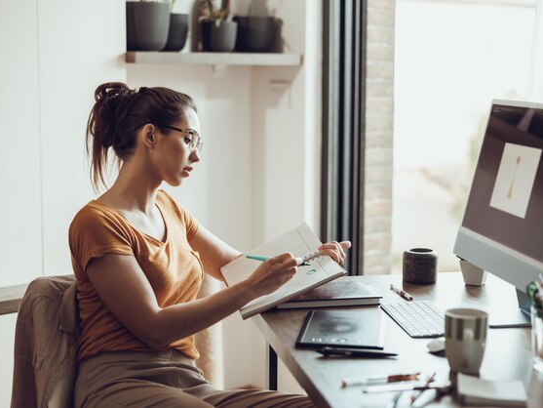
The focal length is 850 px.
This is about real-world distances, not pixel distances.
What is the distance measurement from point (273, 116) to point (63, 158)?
0.82 meters

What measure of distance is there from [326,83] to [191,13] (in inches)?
22.2

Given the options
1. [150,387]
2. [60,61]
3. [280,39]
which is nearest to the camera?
[150,387]

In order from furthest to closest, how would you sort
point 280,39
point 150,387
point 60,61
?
point 280,39, point 60,61, point 150,387

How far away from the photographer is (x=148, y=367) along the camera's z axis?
177 centimetres

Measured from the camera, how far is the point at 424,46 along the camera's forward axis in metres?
3.33

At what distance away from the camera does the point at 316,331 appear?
163 cm

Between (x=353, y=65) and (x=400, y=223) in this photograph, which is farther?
(x=400, y=223)

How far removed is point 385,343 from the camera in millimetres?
1577

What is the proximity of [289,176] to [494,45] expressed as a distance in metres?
0.85

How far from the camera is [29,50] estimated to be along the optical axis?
8.21 feet

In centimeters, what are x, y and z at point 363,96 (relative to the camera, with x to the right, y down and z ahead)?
(31, -37, 289)

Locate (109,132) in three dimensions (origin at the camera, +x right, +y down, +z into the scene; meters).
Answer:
(-0.37, -0.16, 1.96)

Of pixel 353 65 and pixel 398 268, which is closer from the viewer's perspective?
pixel 353 65

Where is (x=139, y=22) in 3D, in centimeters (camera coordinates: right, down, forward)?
(-43, -59, 277)

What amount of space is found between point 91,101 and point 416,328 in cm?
141

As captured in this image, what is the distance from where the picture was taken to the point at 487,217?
6.06ft

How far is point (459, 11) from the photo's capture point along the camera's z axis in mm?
3273

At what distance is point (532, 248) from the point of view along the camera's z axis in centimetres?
165

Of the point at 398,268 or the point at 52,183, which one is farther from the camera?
the point at 398,268

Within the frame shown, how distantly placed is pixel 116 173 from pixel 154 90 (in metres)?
0.83

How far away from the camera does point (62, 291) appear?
1838 mm

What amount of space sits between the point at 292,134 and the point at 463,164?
1.09m
